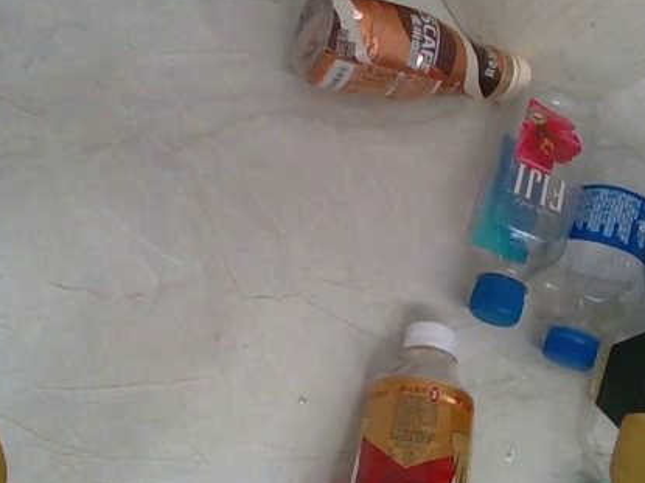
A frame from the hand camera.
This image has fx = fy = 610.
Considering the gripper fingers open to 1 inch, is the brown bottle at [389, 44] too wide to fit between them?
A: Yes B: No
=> A
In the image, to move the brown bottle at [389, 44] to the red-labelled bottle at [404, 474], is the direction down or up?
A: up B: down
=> B
